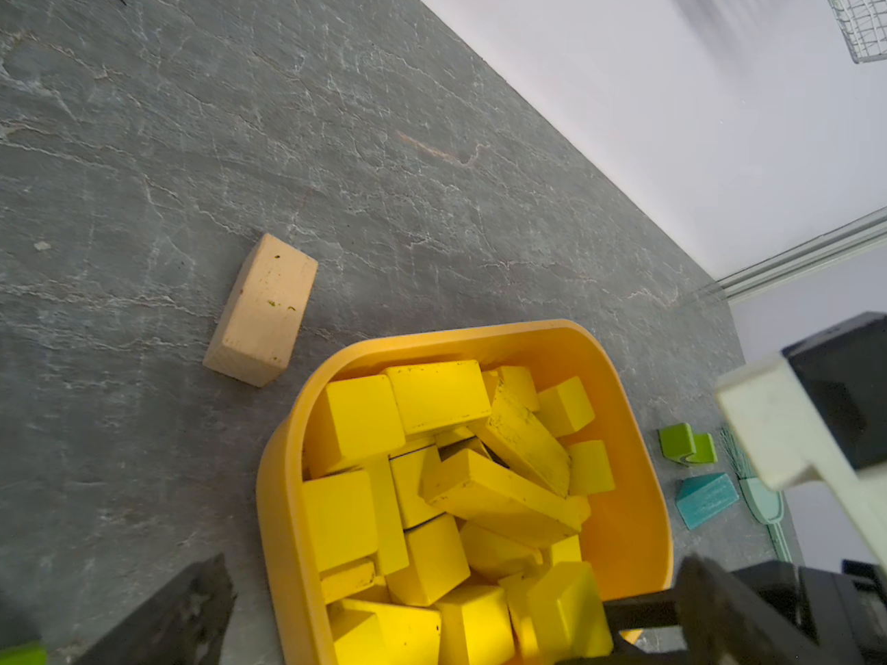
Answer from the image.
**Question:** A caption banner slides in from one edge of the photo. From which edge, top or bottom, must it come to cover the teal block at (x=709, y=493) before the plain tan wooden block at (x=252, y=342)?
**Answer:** bottom

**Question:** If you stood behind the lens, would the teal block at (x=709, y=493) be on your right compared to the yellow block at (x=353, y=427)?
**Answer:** yes

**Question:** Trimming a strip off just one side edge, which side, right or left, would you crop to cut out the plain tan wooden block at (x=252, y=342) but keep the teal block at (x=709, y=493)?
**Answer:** left

